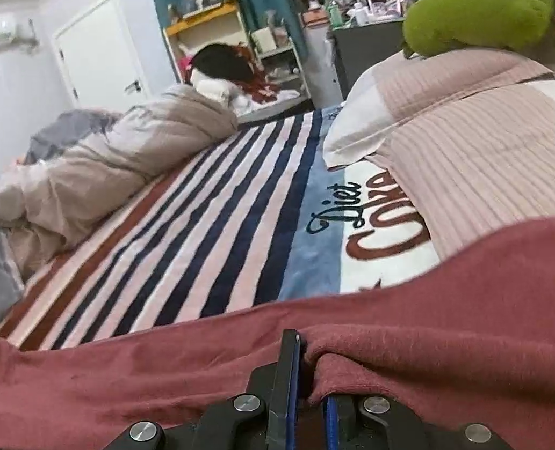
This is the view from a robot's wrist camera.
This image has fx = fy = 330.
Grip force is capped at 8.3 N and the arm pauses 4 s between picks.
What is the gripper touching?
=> It is gripping a piece of dark red fabric.
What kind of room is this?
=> It looks like a bedroom, with a bed covered in striped bedding.
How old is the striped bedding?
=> The photo doesn't show how old the striped bedding is.
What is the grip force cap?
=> 8.3 N
Which is at a greater distance from the camera, the green plush toy @ x=484, y=6 or point x=506, y=152?
=> The green plush toy @ x=484, y=6.
Roughly how much farther back than the spot @ x=527, y=309 is point x=219, y=195 (centimeters)?
=> Around 53.4 cm.
